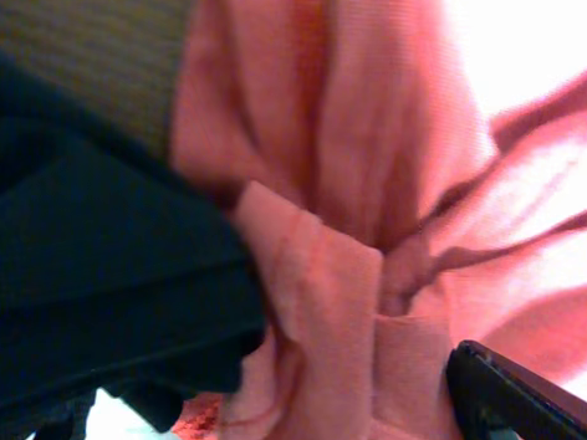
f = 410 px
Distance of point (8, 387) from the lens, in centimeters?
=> Depth: 6.5 centimeters.
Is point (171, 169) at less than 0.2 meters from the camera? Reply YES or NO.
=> YES
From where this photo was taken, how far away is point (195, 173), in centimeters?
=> It's 9.6 centimeters away.
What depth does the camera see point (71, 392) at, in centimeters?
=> Maybe 7.5 centimeters.
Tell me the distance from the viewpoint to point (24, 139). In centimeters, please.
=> Maybe 7.8 centimeters.
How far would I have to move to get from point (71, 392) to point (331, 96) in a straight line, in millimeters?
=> Looks like 87 millimeters.
